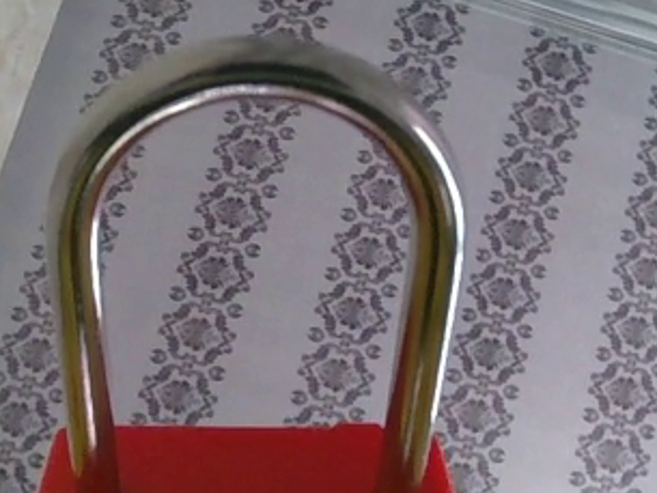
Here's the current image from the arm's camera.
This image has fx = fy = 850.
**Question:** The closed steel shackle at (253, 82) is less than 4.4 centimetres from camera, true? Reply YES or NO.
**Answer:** NO

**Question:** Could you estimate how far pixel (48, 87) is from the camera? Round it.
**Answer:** 78 centimetres

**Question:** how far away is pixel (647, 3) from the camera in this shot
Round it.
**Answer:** 86 centimetres

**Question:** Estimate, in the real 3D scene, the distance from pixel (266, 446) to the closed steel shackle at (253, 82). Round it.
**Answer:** 4 centimetres

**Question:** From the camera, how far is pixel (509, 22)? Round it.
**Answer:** 88 centimetres

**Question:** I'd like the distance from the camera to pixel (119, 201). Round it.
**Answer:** 78 centimetres

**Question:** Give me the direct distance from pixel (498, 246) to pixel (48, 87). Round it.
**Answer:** 46 centimetres

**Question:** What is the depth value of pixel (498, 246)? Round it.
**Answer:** 84 centimetres

